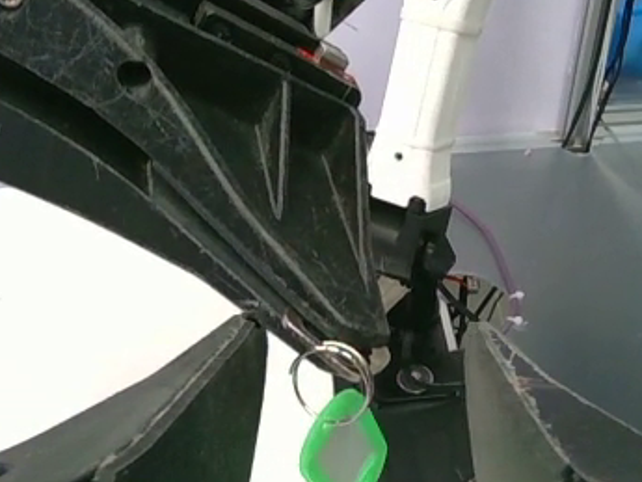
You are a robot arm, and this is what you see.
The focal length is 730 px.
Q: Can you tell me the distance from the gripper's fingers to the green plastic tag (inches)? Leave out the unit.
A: 1.2
